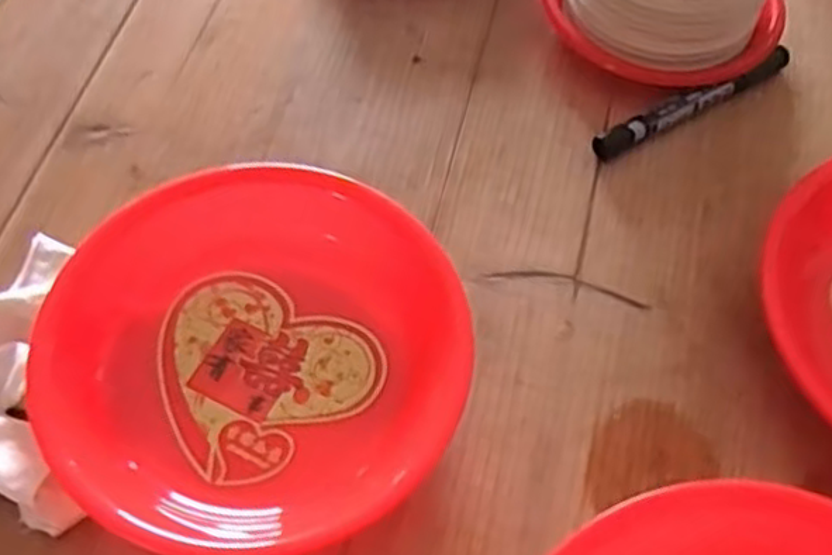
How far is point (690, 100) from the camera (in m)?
0.498
